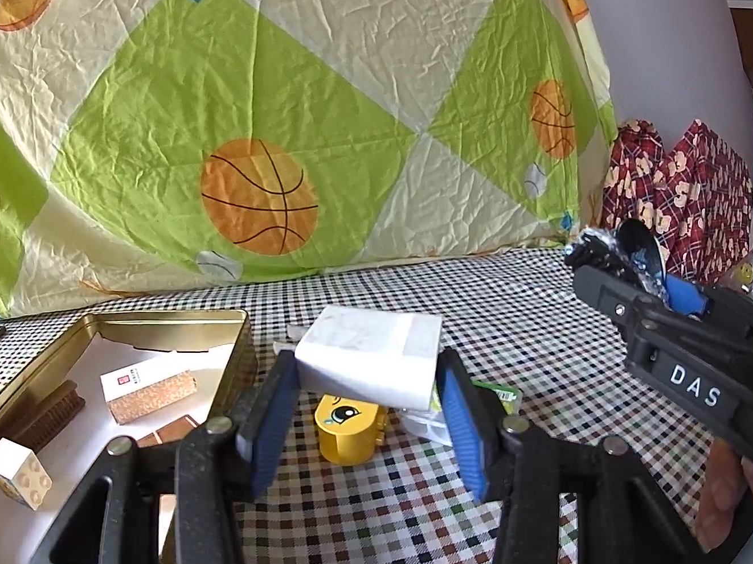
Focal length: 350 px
Prompt: Not the length, the width: how wide is the white box at (376, 357)?
Response: roughly 4.7 cm

Prompt: Estimate the distance between the camera and the patterned sheet at (388, 536).
Response: roughly 14.6 cm

